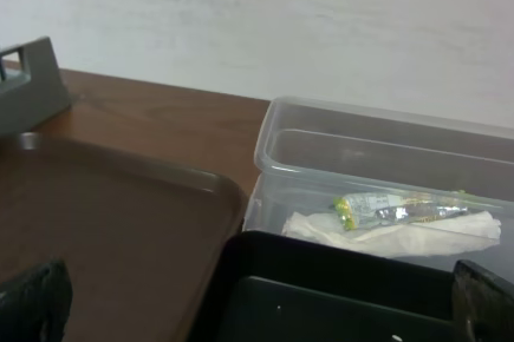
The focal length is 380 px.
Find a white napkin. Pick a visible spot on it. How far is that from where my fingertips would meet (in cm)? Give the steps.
Where the fingertips would meet: at (253, 293), depth ≈ 9.5 cm
White napkin: at (466, 232), depth ≈ 33.7 cm
Ahead = object depth − fingertip depth = 33.7 − 9.5 = 24.2 cm
Right of the fingertips ≈ 18.8 cm
Down from the fingertips ≈ 3.6 cm
Distance = √(ahead² + right² + down²) = √(24.2² + 18.8² + 3.6²) = 30.9 cm
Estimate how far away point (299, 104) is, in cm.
36.3
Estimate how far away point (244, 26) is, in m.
0.572
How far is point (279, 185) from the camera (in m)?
0.276
